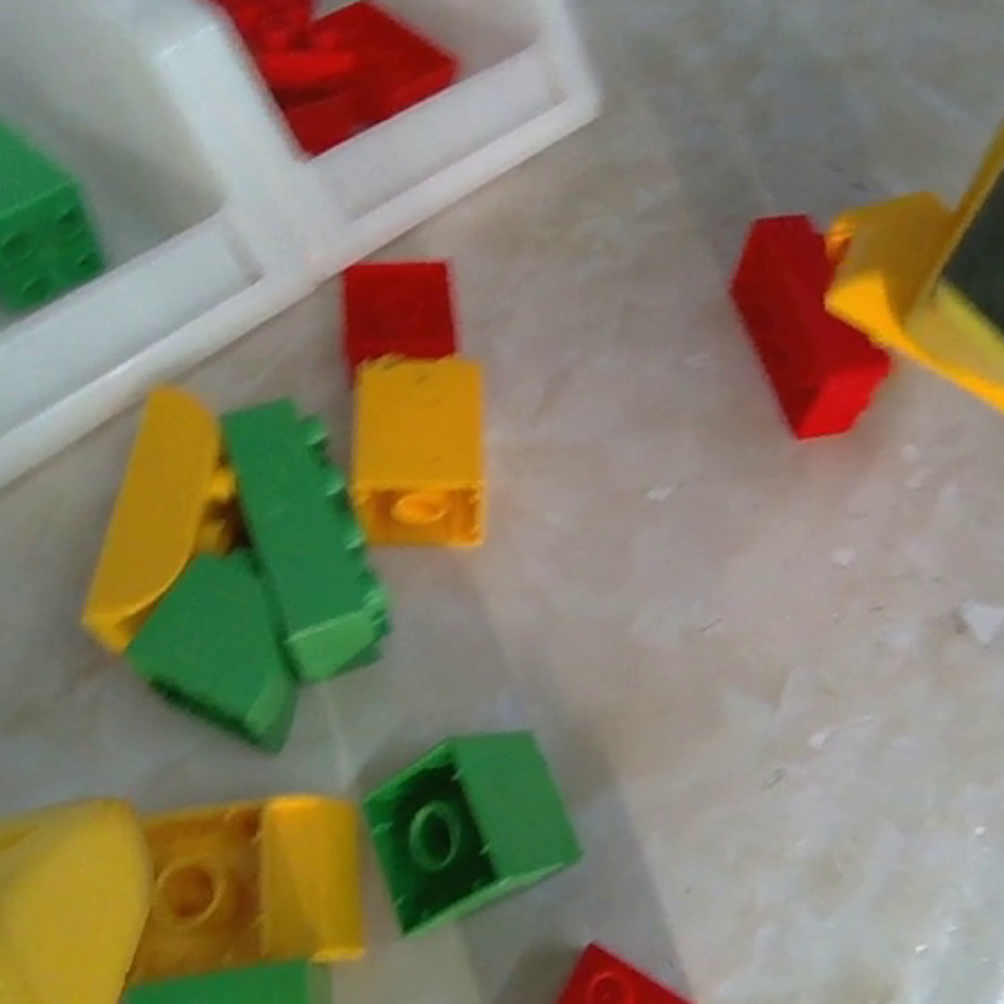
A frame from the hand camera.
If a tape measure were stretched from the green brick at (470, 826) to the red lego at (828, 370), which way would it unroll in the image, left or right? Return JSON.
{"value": "right"}
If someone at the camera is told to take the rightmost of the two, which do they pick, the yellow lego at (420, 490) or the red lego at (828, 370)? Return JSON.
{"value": "the red lego"}
